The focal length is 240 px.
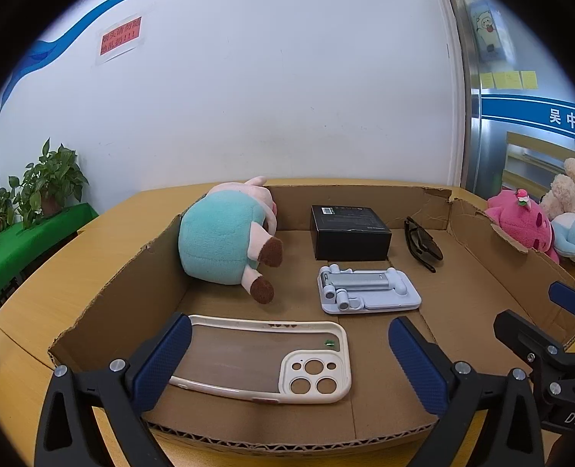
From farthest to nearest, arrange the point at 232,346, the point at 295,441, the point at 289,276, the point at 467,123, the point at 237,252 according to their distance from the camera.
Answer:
1. the point at 467,123
2. the point at 289,276
3. the point at 237,252
4. the point at 232,346
5. the point at 295,441

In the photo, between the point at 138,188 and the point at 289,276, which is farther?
the point at 138,188

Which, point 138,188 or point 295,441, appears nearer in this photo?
point 295,441

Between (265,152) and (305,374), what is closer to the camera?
(305,374)

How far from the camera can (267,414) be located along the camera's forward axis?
12.3cm

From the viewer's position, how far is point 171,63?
24.43 inches

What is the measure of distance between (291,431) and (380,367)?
0.282 ft

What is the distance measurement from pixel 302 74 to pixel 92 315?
837 mm

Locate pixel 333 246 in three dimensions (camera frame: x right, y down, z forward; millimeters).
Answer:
(59, 16, 292)

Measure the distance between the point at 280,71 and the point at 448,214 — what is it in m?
0.677

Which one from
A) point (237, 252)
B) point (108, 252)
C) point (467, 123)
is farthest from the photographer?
point (467, 123)

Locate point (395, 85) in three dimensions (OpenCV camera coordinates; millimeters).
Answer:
(389, -546, 670)

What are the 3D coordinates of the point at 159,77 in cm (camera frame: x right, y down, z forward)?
(-47.6, -59.2, 64.0)

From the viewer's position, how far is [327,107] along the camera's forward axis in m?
0.718

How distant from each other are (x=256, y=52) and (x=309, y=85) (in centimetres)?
22.1

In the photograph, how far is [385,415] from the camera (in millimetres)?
114

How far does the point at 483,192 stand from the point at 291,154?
32.32 inches

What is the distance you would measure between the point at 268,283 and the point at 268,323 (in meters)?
0.037

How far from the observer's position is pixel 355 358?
0.542ft

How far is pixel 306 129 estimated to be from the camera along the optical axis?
0.754m

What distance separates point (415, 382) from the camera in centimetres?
6.7

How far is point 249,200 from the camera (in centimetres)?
24.3

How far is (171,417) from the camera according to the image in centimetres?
11.2
